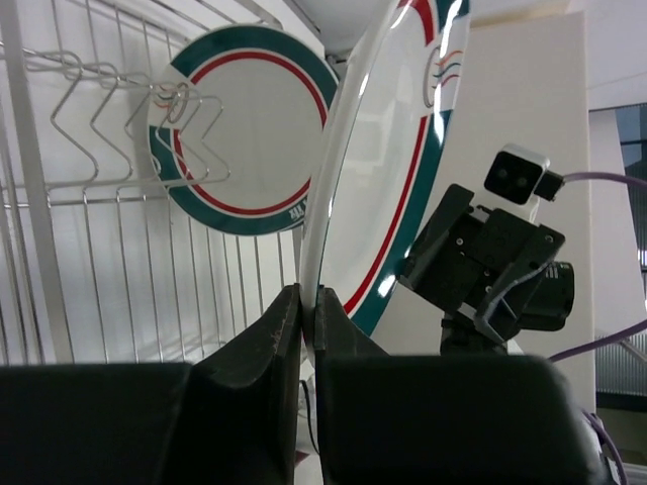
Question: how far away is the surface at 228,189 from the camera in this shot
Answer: around 0.398 m

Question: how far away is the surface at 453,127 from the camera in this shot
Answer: around 0.983 m

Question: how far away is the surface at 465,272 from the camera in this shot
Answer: around 0.330 m

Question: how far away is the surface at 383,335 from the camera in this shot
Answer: around 1.069 m

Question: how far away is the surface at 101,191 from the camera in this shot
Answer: around 0.352 m

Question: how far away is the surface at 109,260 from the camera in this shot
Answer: around 0.358 m

